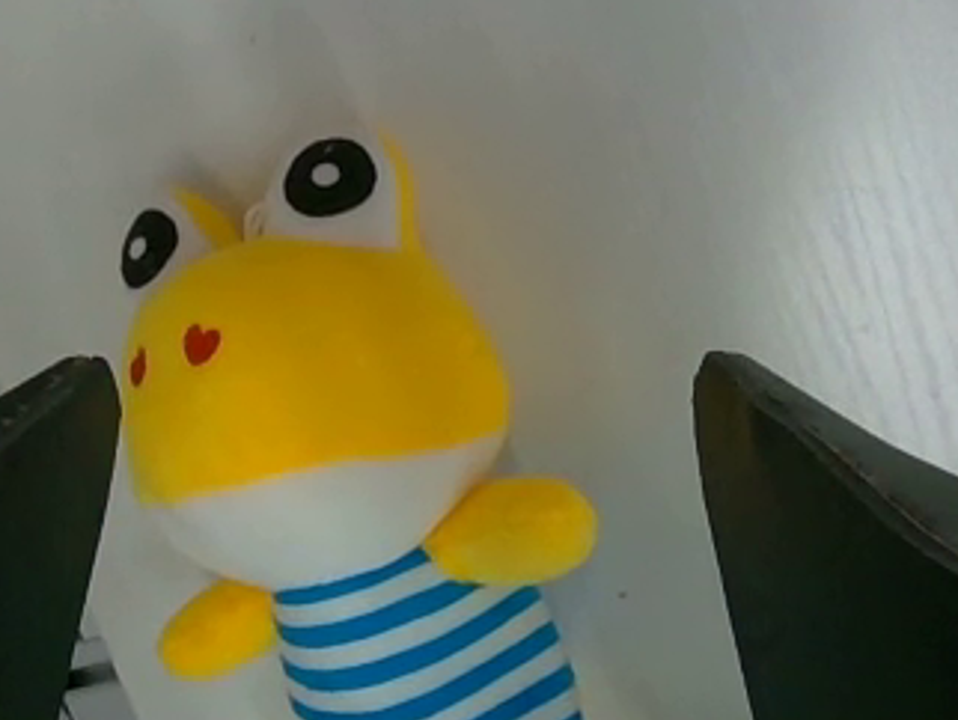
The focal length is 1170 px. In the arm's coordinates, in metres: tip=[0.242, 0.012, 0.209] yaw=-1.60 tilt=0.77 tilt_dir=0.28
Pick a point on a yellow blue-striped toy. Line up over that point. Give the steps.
Yellow blue-striped toy: at (364, 507)
Where the gripper would land: (604, 210)
Offset right in the image: about -0.048 m
Offset up in the image: about -0.065 m
Image right, in the arm's axes = (cos(yaw), sin(yaw)) = (cos(-1.60), sin(-1.60)) = (-0.029, -1.000)
Image up, in the arm's axes = (-sin(yaw), cos(yaw)) = (1.000, -0.029)
Move = offset right * image right + offset up * image up = -0.048 * (-0.029, -1.000) + (-0.065) * (1.000, -0.029) = (-0.064, 0.050) m
Target = tip + move = (0.242, 0.012) + (-0.064, 0.050) = (0.178, 0.062) m
Distance to move = sqrt((-0.064)^2 + 0.050^2) = 0.081 m
Lined up to begin with (within 0.02 m)? 0.081 >= 0.02, so no
